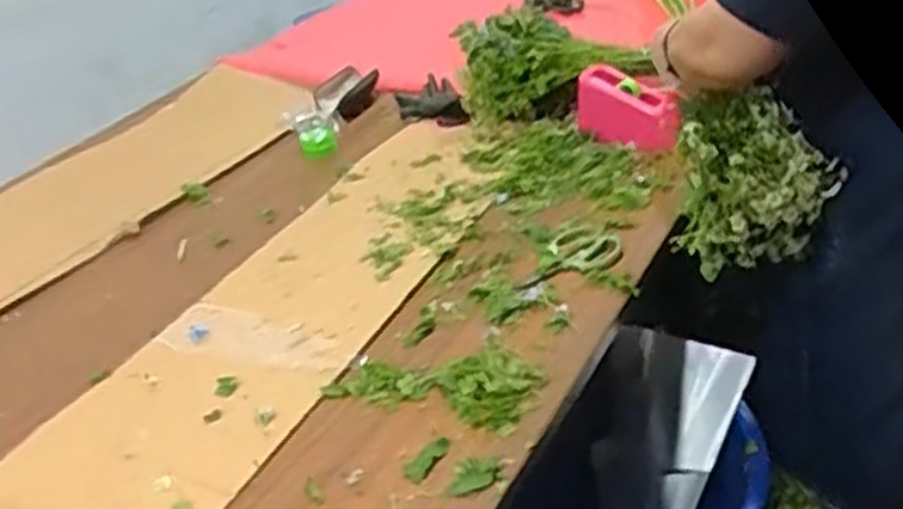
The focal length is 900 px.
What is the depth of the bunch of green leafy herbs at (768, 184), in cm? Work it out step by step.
Opposite edges: (755, 86), (755, 268)
Real span ≈ 23.3 cm
Span in the image = 268 - 86 = 182 px
Depth = focal length * real span / span in the image = 900 * 23.3 / 182 = 115.2 cm
